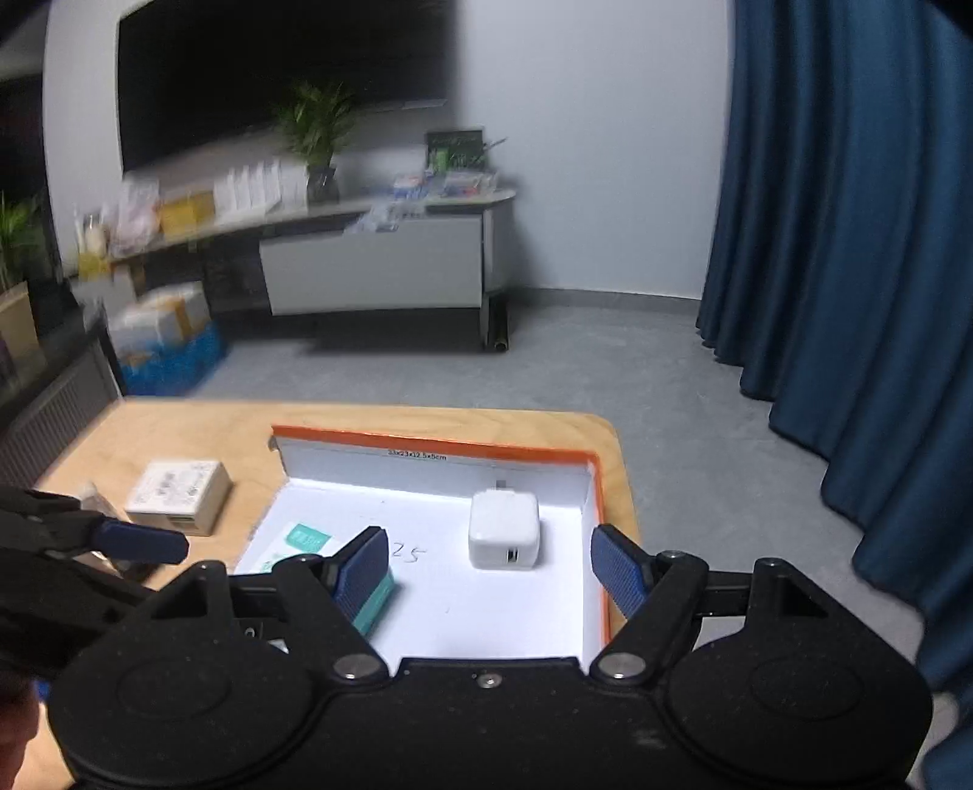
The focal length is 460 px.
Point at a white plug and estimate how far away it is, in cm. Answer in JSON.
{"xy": [505, 519], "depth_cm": 25.7}
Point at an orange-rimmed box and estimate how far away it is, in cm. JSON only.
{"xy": [349, 481], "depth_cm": 31.3}
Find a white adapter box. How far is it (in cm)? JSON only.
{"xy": [177, 494], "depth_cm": 27.6}
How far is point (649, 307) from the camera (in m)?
1.56
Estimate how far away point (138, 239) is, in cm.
113.4
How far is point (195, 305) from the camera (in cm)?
116.6
